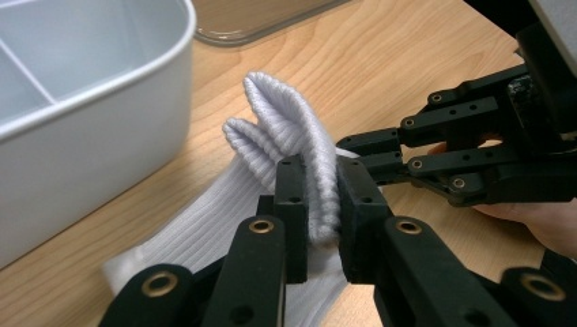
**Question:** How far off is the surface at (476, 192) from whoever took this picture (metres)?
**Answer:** ~0.188 m

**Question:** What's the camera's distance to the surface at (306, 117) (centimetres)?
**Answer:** ~14.9 cm

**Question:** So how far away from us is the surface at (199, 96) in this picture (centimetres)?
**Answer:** ~30.0 cm

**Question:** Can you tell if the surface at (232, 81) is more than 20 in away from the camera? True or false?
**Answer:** false

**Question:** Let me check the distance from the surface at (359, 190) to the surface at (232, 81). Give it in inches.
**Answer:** ~10.4 in

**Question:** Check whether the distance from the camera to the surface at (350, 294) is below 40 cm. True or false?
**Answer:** true

